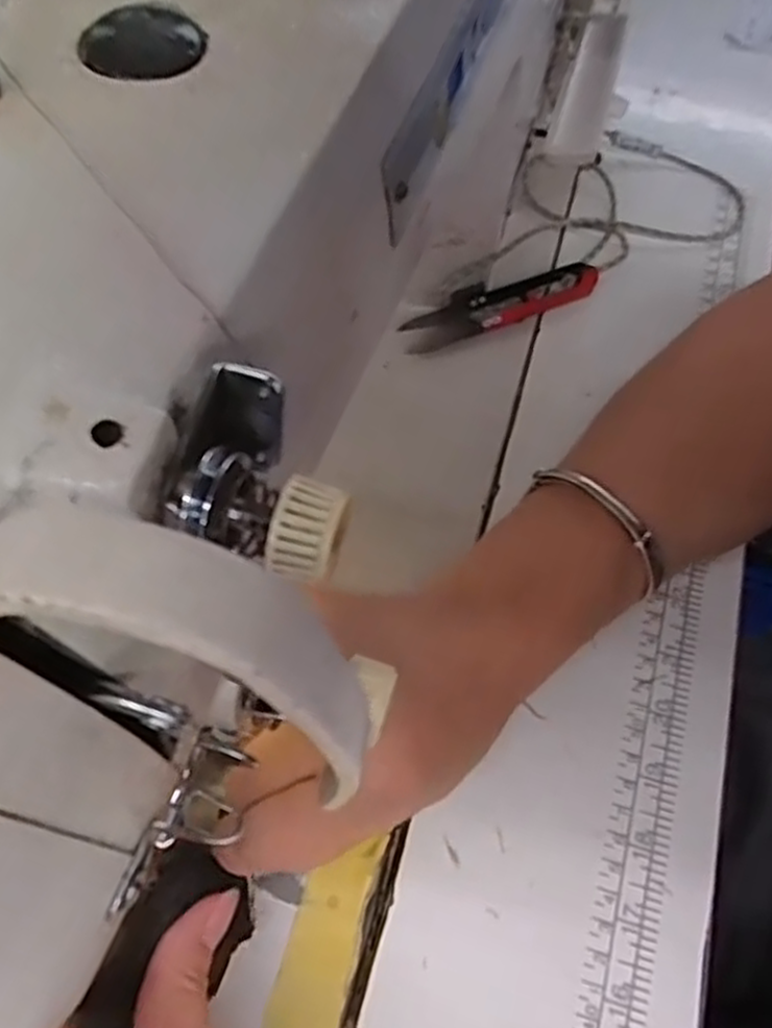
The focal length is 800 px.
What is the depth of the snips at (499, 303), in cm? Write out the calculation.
Edge pixels: (400, 332), (596, 267)
Real size ≈ 10.5 cm
Apparent size = √((596 − 400)² + (332 − 267)²) = 206 px
Depth = focal length × real size ÷ apparent size = 800 × 10.5 ÷ 206 = 40.8 cm
